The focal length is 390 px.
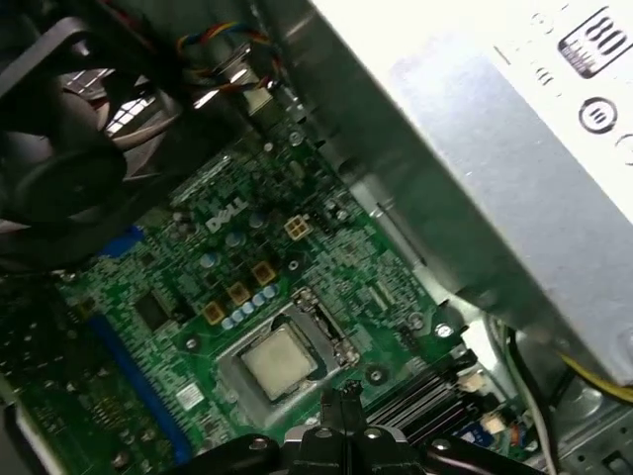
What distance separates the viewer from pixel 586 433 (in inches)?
8.14

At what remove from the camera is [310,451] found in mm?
95

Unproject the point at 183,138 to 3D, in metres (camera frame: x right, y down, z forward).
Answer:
(-0.053, -0.042, 0.157)

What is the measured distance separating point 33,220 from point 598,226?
6.17 inches

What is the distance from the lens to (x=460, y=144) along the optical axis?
7.2 centimetres

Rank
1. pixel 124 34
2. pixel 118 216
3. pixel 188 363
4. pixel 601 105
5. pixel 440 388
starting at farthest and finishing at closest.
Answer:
pixel 188 363 → pixel 440 388 → pixel 118 216 → pixel 124 34 → pixel 601 105

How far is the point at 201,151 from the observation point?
16.4cm

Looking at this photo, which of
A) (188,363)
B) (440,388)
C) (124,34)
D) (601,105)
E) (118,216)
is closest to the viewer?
(601,105)

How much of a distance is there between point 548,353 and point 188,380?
0.202 m

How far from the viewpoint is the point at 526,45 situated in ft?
0.232

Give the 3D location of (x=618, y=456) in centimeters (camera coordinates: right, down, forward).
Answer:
(15.8, 11.1, 20.2)

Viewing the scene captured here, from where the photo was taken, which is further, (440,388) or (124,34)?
(440,388)

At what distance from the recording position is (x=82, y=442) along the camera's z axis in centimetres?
17.0

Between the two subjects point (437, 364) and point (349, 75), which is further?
point (437, 364)

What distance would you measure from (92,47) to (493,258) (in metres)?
0.100

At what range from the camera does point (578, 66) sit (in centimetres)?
7.0

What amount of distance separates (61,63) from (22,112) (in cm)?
2.8

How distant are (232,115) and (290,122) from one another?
0.039m

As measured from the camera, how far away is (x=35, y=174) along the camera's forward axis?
115 millimetres

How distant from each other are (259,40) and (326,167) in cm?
8.5

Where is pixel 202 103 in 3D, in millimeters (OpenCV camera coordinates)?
(-55, -68, 191)

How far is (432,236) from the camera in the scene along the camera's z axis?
141 millimetres

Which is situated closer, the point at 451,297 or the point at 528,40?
the point at 528,40
